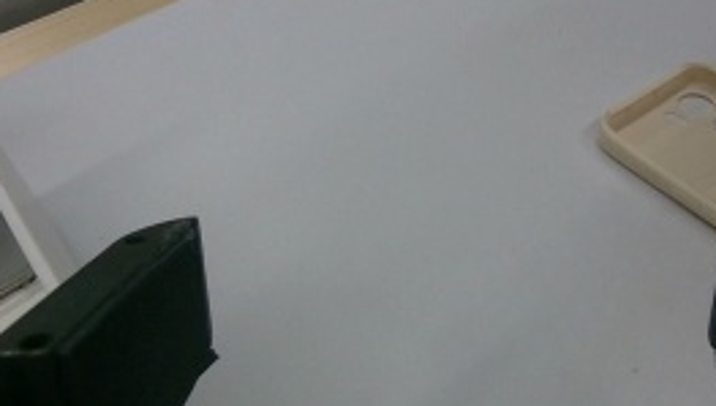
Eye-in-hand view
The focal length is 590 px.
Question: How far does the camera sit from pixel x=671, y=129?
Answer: It's roughly 27.4 cm from the lens.

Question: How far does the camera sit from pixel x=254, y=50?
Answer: It's roughly 35.9 cm from the lens.

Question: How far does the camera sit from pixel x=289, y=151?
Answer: It's roughly 29.4 cm from the lens.

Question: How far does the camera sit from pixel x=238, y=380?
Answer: It's roughly 21.4 cm from the lens.

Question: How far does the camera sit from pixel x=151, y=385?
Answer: It's roughly 8.1 cm from the lens.

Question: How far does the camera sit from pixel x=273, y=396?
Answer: It's roughly 20.8 cm from the lens.

